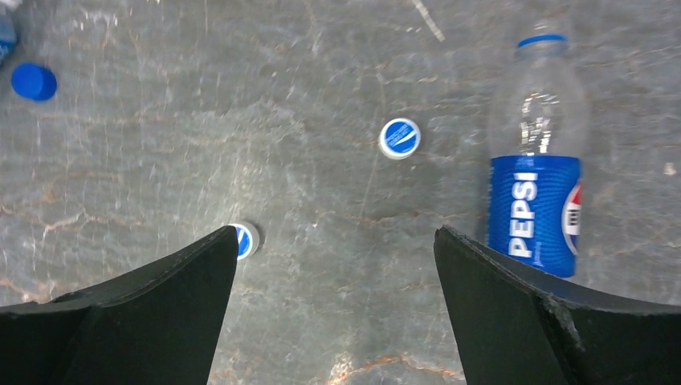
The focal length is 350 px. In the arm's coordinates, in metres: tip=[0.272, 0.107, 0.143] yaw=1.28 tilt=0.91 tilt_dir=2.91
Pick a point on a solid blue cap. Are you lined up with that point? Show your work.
Solid blue cap: pixel (34, 79)
Where the gripper would land if lowered vertically: (350, 217)
Error right in the image ≈ -0.263 m
Error up in the image ≈ 0.115 m
Image right, in the arm's axes = (cos(yaw), sin(yaw)) = (cos(1.28), sin(1.28)) = (0.287, 0.958)
Image up, in the arm's axes = (-sin(yaw), cos(yaw)) = (-0.958, 0.287)
Move = error right × image right + error up × image up = -0.263 × (0.287, 0.958) + 0.115 × (-0.958, 0.287) = (-0.186, -0.219) m
Target = tip + move = (0.272, 0.107) + (-0.186, -0.219) = (0.086, -0.112) m
Length of the move = √((-0.186)² + (-0.219)²) = 0.287 m
Lined up (within 0.02 m)? 0.287 ≥ 0.02, so no
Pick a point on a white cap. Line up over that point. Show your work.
White cap: pixel (401, 132)
Where the gripper would land if lowered vertically: (350, 217)
Error right in the image ≈ 0.040 m
Error up in the image ≈ 0.064 m
Image right, in the arm's axes = (cos(yaw), sin(yaw)) = (cos(1.28), sin(1.28)) = (0.287, 0.958)
Image up, in the arm's axes = (-sin(yaw), cos(yaw)) = (-0.958, 0.287)
Move = error right × image right + error up × image up = 0.040 × (0.287, 0.958) + 0.064 × (-0.958, 0.287) = (-0.050, 0.057) m
Target = tip + move = (0.272, 0.107) + (-0.050, 0.057) = (0.222, 0.164) m
Length of the move = √((-0.050)² + 0.057²) = 0.076 m
Lined up to begin with (within 0.02 m)? 0.076 ≥ 0.02, so no
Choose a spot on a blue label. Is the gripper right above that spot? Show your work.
Blue label: pixel (535, 184)
Where the gripper would land if lowered vertically: (350, 217)
Error right in the image ≈ 0.118 m
Error up in the image ≈ 0.023 m
Image right, in the arm's axes = (cos(yaw), sin(yaw)) = (cos(1.28), sin(1.28)) = (0.287, 0.958)
Image up, in the arm's axes = (-sin(yaw), cos(yaw)) = (-0.958, 0.287)
Move = error right × image right + error up × image up = 0.118 × (0.287, 0.958) + 0.023 × (-0.958, 0.287) = (0.012, 0.120) m
Target = tip + move = (0.272, 0.107) + (0.012, 0.120) = (0.284, 0.227) m
Length of the move = √(0.012² + 0.120²) = 0.121 m
Lined up (within 0.02 m)? 0.121 ≥ 0.02, so no
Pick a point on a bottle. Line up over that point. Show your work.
Bottle: pixel (537, 126)
Where the gripper would land if lowered vertically: (350, 217)
Error right in the image ≈ 0.124 m
Error up in the image ≈ 0.061 m
Image right, in the arm's axes = (cos(yaw), sin(yaw)) = (cos(1.28), sin(1.28)) = (0.287, 0.958)
Image up, in the arm's axes = (-sin(yaw), cos(yaw)) = (-0.958, 0.287)
Move = error right × image right + error up × image up = 0.124 × (0.287, 0.958) + 0.061 × (-0.958, 0.287) = (-0.023, 0.136) m
Target = tip + move = (0.272, 0.107) + (-0.023, 0.136) = (0.249, 0.243) m
Length of the move = √((-0.023)² + 0.136²) = 0.138 m
Lined up to begin with (within 0.02 m)? 0.138 ≥ 0.02, so no
